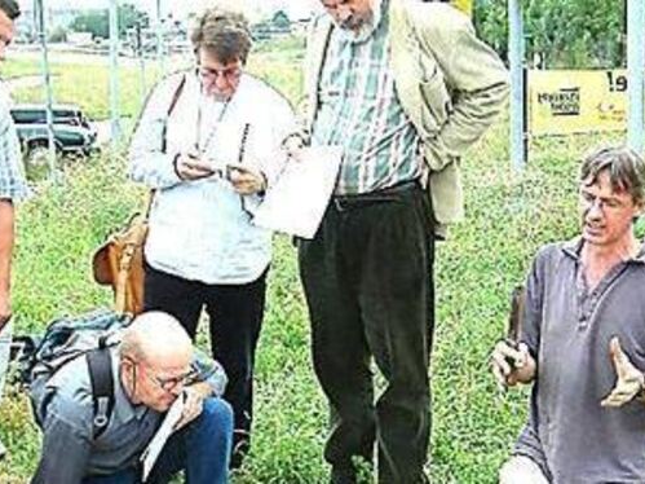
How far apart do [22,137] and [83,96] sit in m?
6.29

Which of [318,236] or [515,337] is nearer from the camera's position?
[515,337]

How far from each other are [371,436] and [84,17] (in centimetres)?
1520

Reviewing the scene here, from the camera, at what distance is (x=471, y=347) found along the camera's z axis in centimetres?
654

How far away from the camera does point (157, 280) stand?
4823mm

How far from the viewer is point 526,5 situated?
28.0 metres

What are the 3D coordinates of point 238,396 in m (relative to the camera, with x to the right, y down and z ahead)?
(-0.28, 0.52, 5.07)

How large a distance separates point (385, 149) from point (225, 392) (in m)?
1.07

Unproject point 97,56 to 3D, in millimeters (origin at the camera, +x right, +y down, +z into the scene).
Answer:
(-3152, -2600, 21275)

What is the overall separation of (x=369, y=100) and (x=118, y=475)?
1.31 meters

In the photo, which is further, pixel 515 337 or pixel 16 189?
pixel 16 189

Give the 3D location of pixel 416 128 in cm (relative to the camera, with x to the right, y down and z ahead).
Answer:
(28, -33, 442)

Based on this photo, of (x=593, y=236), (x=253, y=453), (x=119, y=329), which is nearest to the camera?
(x=593, y=236)

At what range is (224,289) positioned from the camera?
4.82 metres

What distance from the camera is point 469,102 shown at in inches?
176

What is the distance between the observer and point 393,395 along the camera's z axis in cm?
456

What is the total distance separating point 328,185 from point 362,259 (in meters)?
0.25

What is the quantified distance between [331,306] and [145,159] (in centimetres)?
77

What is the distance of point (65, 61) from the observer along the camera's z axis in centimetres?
2266

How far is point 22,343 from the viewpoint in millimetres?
6254

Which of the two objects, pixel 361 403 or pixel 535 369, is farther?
pixel 361 403

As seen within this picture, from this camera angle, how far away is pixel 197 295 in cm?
482

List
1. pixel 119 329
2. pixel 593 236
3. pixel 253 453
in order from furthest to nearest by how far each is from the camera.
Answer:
pixel 253 453
pixel 119 329
pixel 593 236
